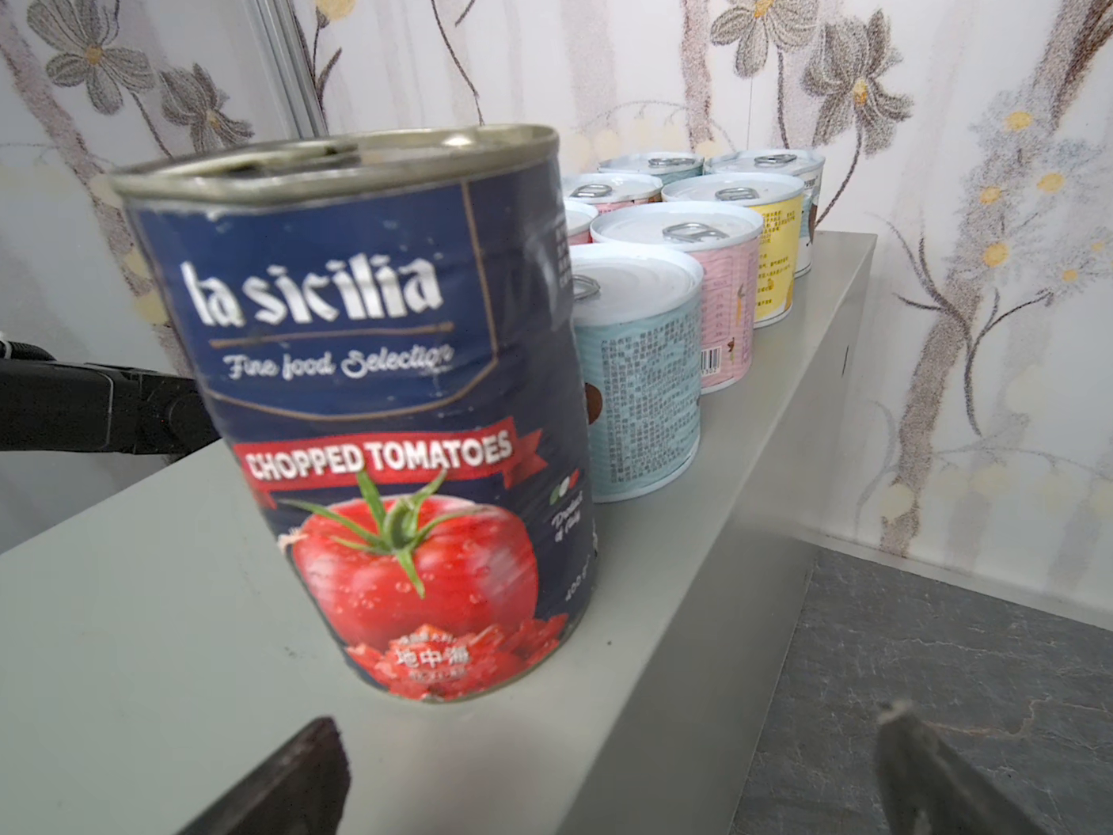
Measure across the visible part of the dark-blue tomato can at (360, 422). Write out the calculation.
True span ≈ 6.7 cm
Edges: (222, 437), (580, 399)
Span in the image = √((580 - 222)² + (437 - 399)²) = 360 px
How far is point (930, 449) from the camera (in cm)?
58.8
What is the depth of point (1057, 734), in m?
0.455
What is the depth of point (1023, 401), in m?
0.526
